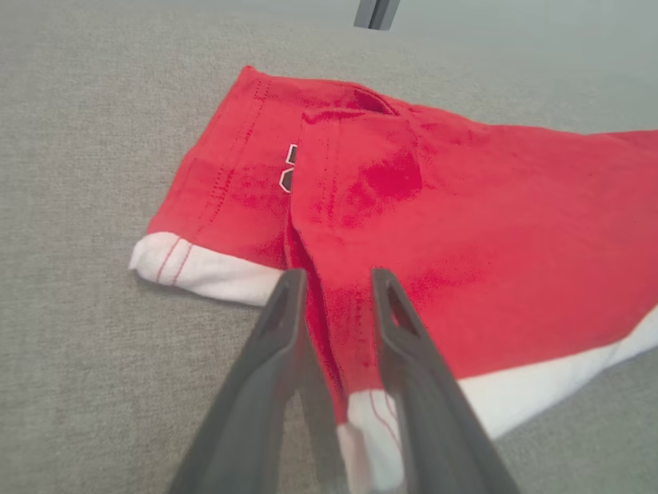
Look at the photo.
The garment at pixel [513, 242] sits 6.8 inches from the camera.
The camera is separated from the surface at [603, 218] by 7.5 inches.
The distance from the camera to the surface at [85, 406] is 4.8 inches.
